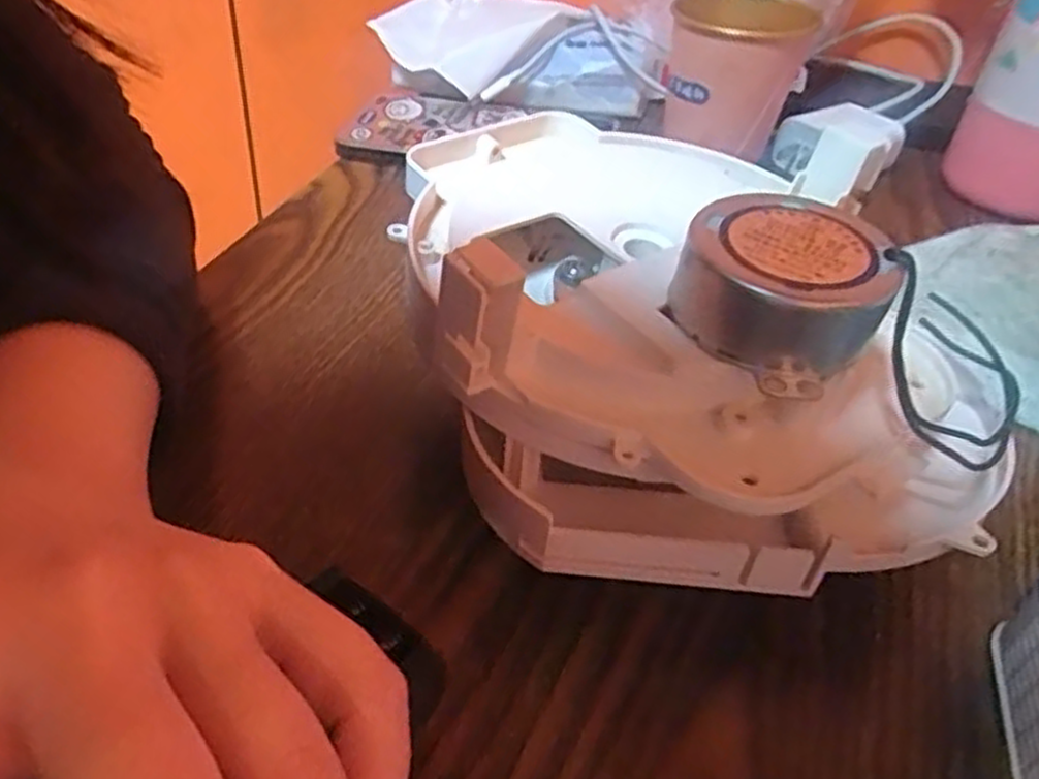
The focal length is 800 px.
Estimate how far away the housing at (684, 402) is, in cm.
21.3
